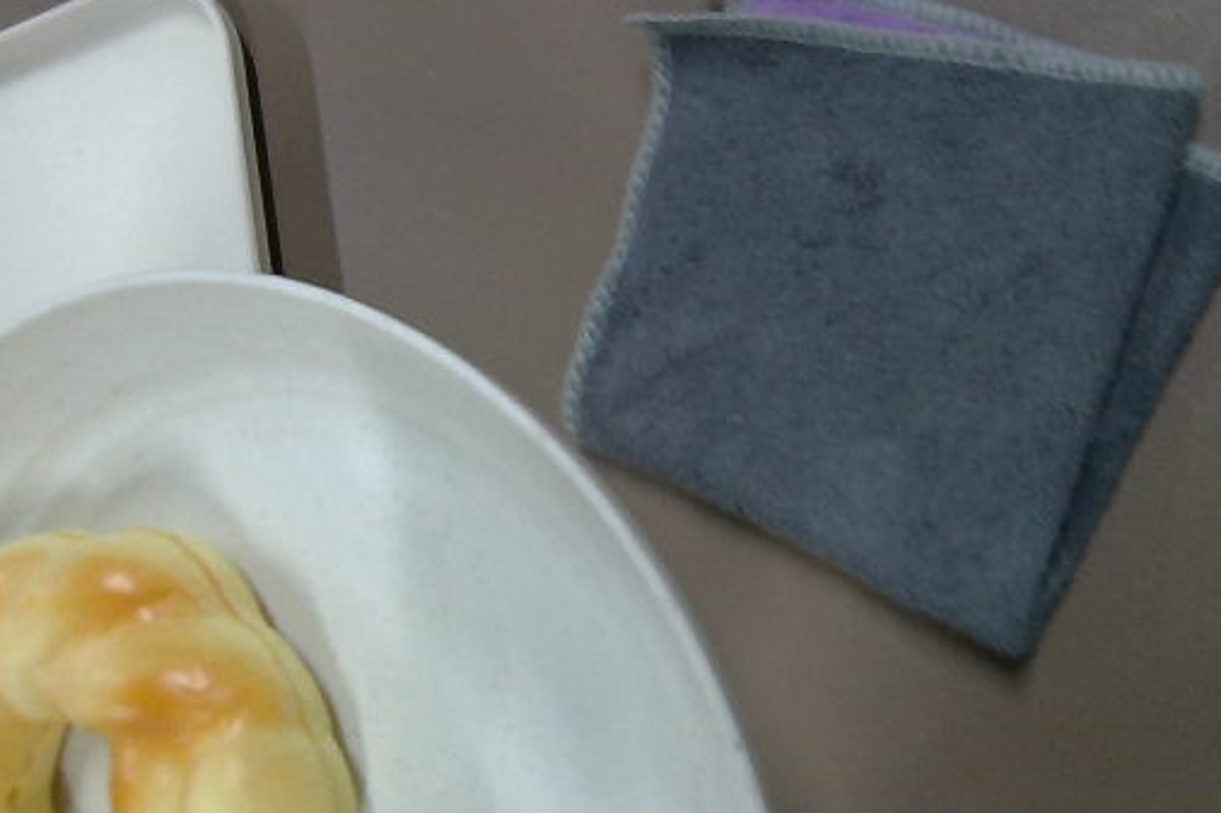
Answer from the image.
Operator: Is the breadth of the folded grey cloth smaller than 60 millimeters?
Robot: no
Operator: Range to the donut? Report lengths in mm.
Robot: 181 millimeters
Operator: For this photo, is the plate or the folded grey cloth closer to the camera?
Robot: the plate
